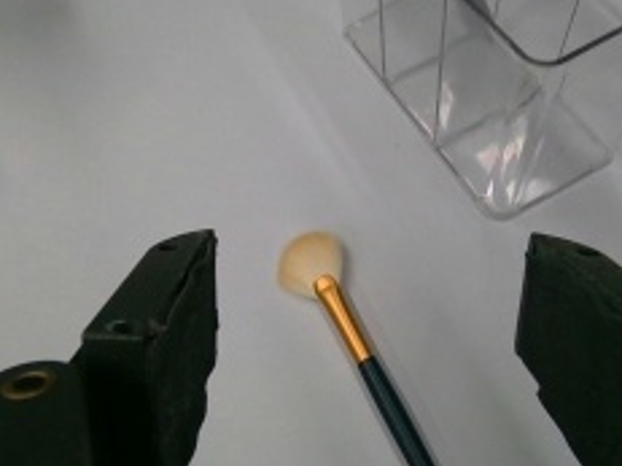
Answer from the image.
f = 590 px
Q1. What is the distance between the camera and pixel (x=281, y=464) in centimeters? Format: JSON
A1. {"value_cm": 19.9}

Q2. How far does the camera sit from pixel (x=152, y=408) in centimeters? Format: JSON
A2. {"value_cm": 7.0}

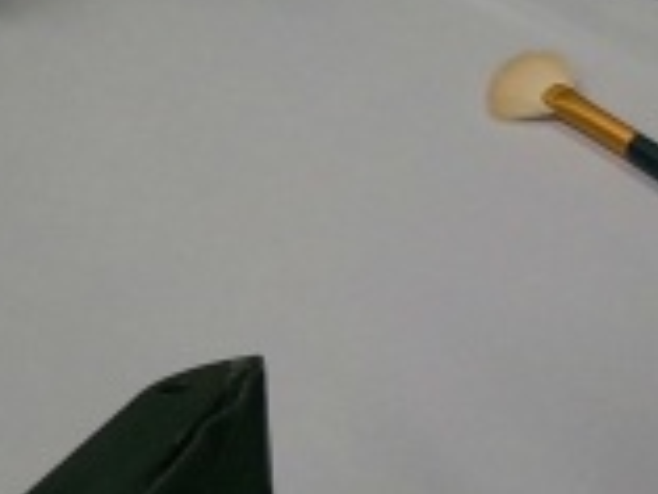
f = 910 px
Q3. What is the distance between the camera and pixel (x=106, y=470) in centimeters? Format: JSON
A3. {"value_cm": 7.7}

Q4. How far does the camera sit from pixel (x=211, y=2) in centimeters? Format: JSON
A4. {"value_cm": 36.6}

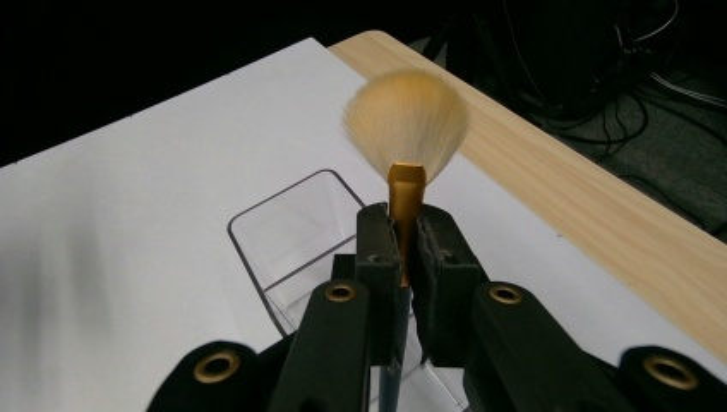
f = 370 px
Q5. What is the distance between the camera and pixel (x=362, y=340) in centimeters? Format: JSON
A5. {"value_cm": 5.8}

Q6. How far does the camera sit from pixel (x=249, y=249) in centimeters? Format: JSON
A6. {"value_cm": 18.5}

